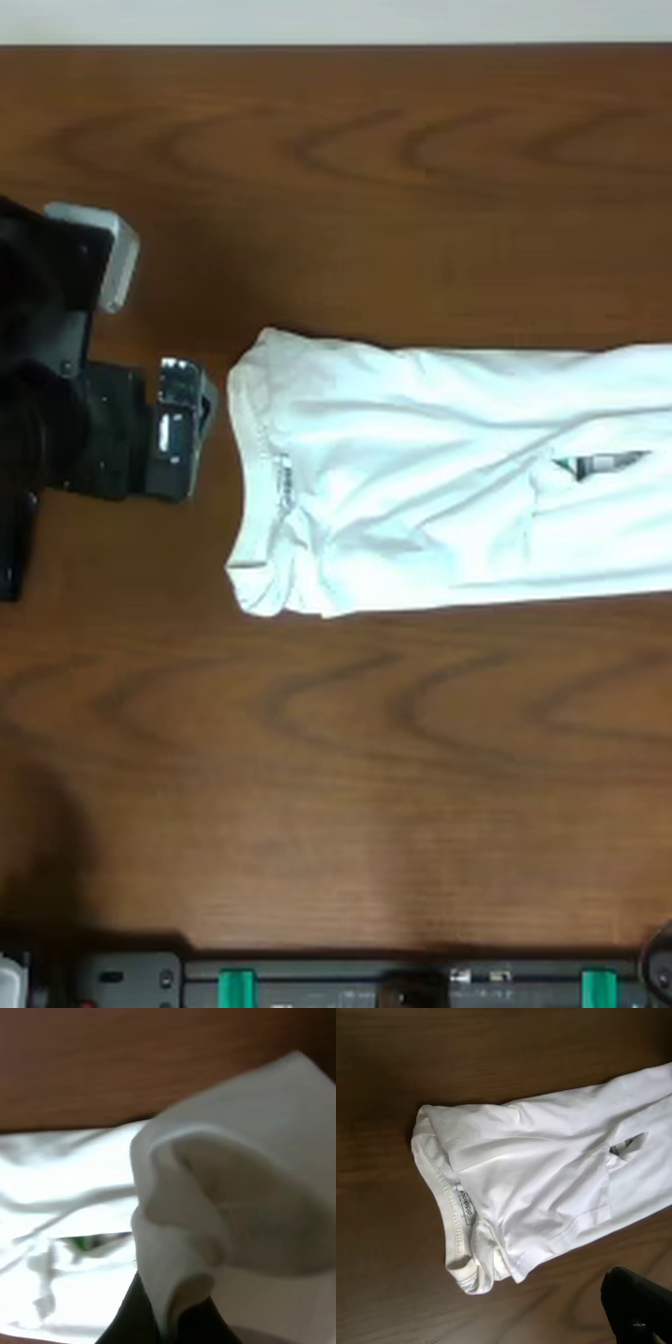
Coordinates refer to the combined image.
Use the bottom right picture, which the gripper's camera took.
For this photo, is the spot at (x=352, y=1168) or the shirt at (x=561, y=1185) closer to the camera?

The spot at (x=352, y=1168)

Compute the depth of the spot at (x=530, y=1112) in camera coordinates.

41.2 centimetres

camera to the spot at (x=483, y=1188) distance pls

36.3 centimetres

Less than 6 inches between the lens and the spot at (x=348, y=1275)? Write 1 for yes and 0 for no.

0

